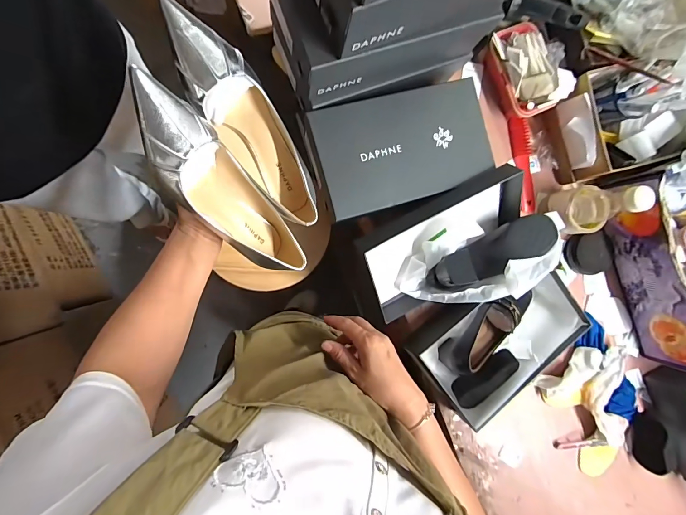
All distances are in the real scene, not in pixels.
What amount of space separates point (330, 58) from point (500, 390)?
0.611m

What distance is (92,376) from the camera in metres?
0.281

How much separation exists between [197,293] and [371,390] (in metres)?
0.237

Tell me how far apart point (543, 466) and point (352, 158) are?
2.431 feet

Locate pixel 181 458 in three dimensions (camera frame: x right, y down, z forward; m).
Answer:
(-0.094, 0.117, 0.199)

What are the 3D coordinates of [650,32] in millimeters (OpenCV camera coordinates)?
(515, -377, 573)

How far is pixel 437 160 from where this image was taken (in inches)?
22.80

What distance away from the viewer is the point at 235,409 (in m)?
0.261

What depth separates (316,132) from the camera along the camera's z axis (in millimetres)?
543

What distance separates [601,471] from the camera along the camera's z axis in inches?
28.77

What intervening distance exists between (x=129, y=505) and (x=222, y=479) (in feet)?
0.165

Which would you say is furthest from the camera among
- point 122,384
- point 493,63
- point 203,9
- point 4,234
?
point 203,9

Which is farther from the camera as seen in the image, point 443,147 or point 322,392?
point 443,147

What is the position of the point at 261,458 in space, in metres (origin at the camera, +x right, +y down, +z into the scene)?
(-0.053, 0.132, 0.224)

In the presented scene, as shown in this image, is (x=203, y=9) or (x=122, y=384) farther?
(x=203, y=9)

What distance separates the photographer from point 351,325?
43.2 cm

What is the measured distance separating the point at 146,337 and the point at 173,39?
29.8 cm

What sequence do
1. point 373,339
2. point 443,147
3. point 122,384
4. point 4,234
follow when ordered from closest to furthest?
point 122,384 < point 373,339 < point 443,147 < point 4,234

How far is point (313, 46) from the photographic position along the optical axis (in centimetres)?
45.0

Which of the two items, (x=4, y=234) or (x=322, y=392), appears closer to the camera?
(x=322, y=392)

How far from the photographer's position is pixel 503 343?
25.74 inches

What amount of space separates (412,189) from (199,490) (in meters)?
0.491

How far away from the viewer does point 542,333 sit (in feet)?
2.172
